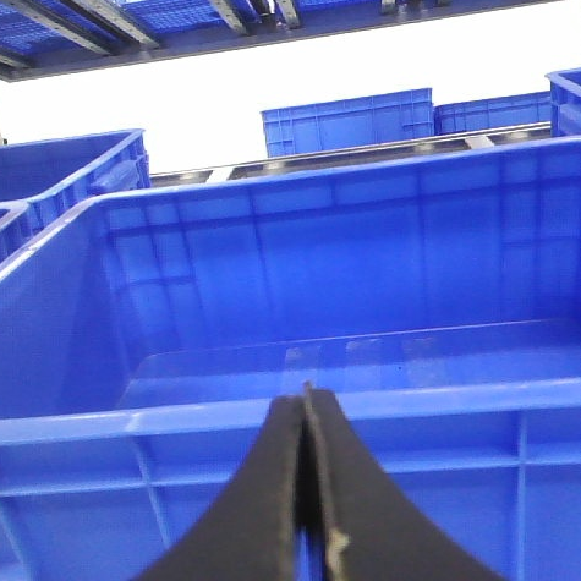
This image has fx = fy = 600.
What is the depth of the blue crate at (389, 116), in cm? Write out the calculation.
Actual span ≈ 42.3 cm
Edge pixels: (266, 135), (432, 111)
Span in the image = √((432 - 266)² + (135 - 111)²) = 168 px
Depth = focal length · actual span / span in the image = 600 · 42.3 / 168 = 151.1 cm
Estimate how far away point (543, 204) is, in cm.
49.3
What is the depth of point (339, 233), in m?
0.512
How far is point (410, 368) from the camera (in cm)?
50.1
